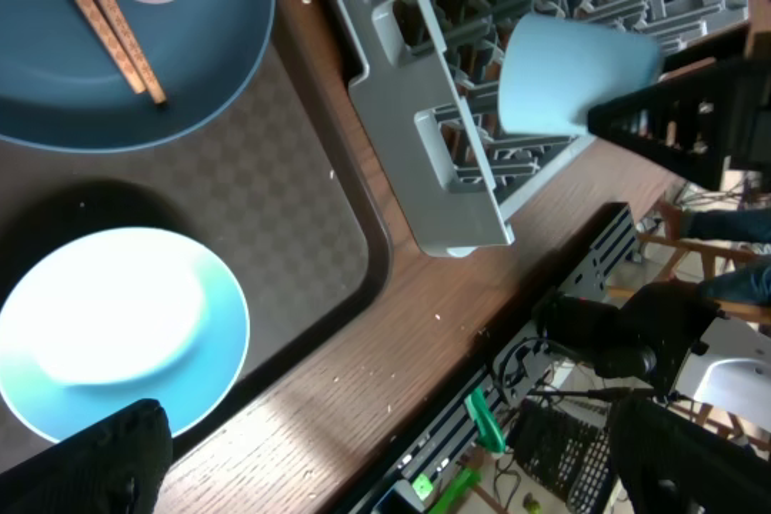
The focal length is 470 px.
(1) The blue plate near (26, 80) within 100 millimeters of the fingers' ends? True or false?
Solution: false
(2) How far away along the pointing direction is the light blue cup near (120, 333) from the gripper fingertips in mm?
Solution: 158 millimeters
(3) Relative to my fingertips, how far to the side is the light blue cup near (120, 333) in mm?
Solution: 159 millimeters to the left
